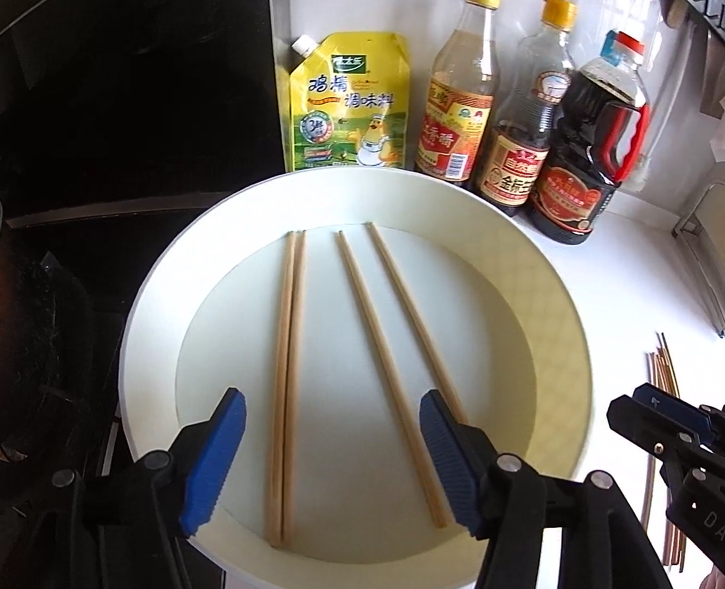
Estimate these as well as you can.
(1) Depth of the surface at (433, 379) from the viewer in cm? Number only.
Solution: 22.3
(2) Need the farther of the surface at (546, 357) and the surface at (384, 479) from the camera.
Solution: surface at (546, 357)
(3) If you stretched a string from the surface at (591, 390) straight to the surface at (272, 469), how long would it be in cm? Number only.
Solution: 19.6
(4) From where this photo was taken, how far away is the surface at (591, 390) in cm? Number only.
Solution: 16.4
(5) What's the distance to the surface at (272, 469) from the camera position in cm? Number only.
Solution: 17.5
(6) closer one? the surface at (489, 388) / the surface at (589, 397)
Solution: surface at (589, 397)
